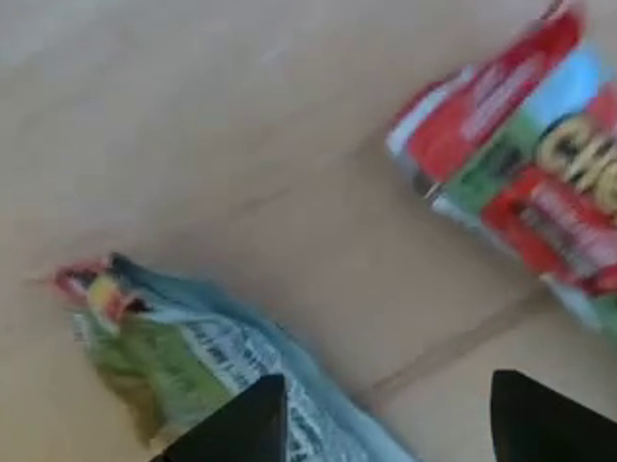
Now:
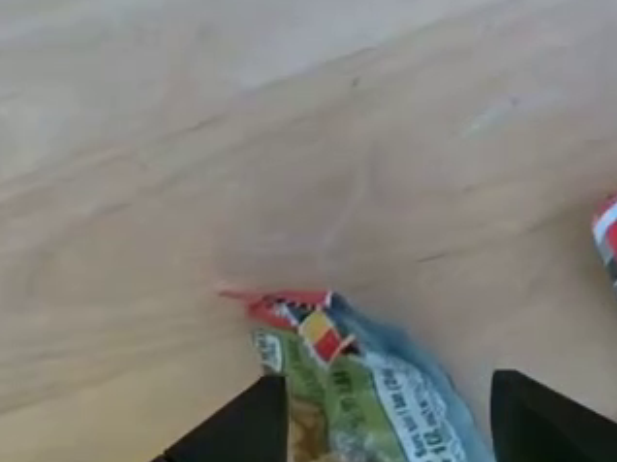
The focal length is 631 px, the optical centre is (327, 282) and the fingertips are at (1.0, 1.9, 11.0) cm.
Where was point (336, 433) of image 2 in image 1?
[168, 403]
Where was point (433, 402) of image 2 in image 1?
[261, 352]
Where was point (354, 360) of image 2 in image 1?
[150, 318]
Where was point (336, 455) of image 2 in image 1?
[174, 425]
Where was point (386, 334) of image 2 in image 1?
[199, 291]
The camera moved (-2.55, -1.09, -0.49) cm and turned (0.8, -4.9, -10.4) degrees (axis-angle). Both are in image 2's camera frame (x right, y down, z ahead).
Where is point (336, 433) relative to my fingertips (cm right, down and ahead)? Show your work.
Same point in image 1: (168, 403)
Lens distortion: small
Without the rotation = (168, 403) rotated by (-0.8, 4.9, 10.4) degrees = (204, 384)
Disparity in x = 204 − 336 = -132 px
Pixels from centre = 204 − 327 = -123 px
Depth = (focal length × move right − pixels from centre × move ahead) ÷ disparity = (631 × (-2.55) − (-123) × (-0.49)) ÷ (-132) = (-1609.05 − 60.27) ÷ (-132) = -1669.32 ÷ (-132) = 12.6 cm
Right of the camera = (x − centre x) × depth ÷ focal length = (336 − 327) × 12.6 ÷ 631 = 0.2 cm
Down from the camera = (y − centre y) × depth ÷ focal length = (433 − 282) × 12.6 ÷ 631 = 3.0 cm
From the fingertips = (right, down, depth) − fingertips = (0.2, 3.0, 12.6) − (1.0, 1.9, 11.0) = (-0.8, 1.1, 1.6) cm
Between the fingers? maybe
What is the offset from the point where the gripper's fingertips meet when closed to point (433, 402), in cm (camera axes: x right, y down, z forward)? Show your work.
Same point in image 1: (261, 352)
Lens distortion: small
Without the rotation = (261, 352) rotated by (-0.8, 4.9, 10.4) degrees = (303, 352)
Disparity in x = 303 − 433 = -130 px
Pixels from centre = 303 − 327 = -24 px
Depth = (focal length × move right − pixels from centre × move ahead) ÷ disparity = (631 × (-2.55) − (-24) × (-0.49)) ÷ (-130) = (-1609.05 − 11.76) ÷ (-130) = -1620.81 ÷ (-130) = 12.5 cm
Right of the camera = (x − centre x) × depth ÷ focal length = (433 − 327) × 12.5 ÷ 631 = 2.1 cm
Down from the camera = (y − centre y) × depth ÷ focal length = (402 − 282) × 12.5 ÷ 631 = 2.4 cm
From the fingertips = (right, down, depth) − fingertips = (2.1, 2.4, 12.5) − (1.0, 1.9, 11.0) = (1.1, 0.5, 1.5) cm
Between the fingers? maybe
